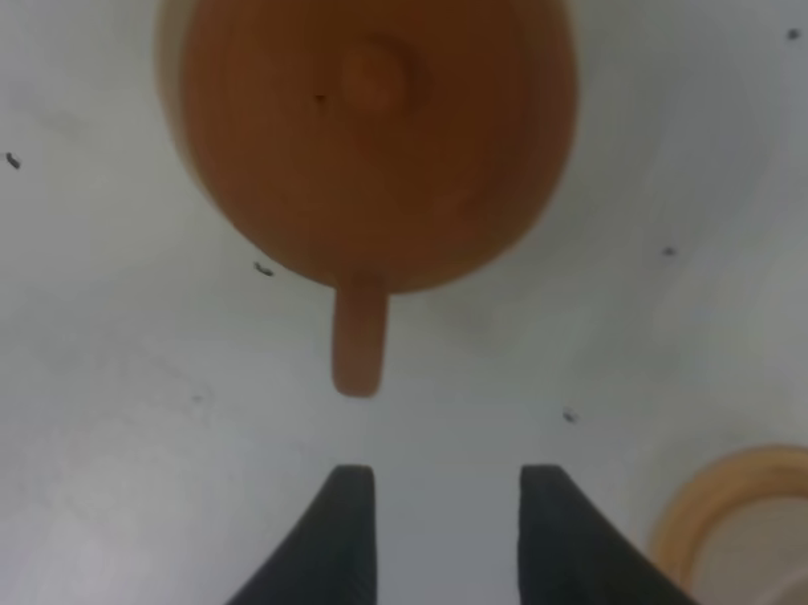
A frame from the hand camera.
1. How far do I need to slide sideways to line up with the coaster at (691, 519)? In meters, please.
right by 0.077
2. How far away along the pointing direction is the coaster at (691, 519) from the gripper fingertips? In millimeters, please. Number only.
99
